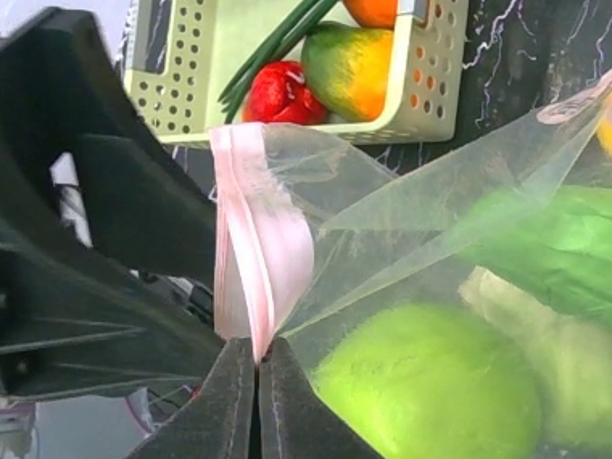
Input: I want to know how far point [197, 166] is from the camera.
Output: About 25.9 inches.
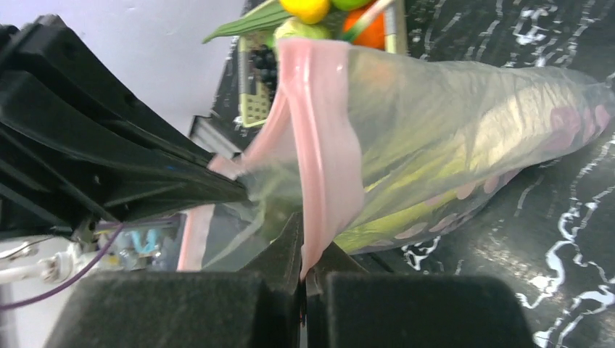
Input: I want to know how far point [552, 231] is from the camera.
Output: About 13.4 inches.
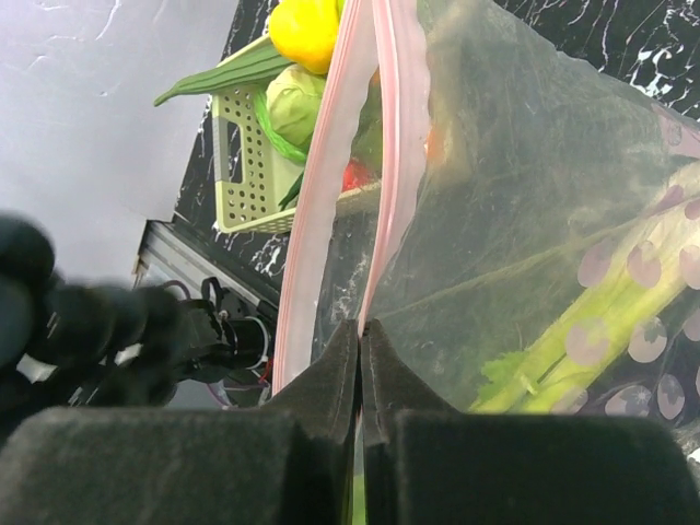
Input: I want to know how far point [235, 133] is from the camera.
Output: About 23.8 inches.
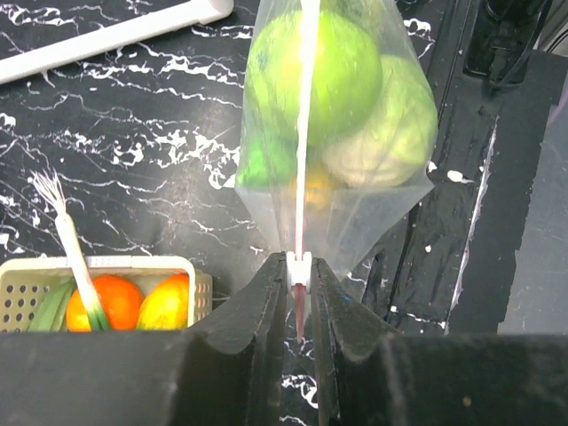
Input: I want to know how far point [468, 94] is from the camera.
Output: About 17.7 inches.
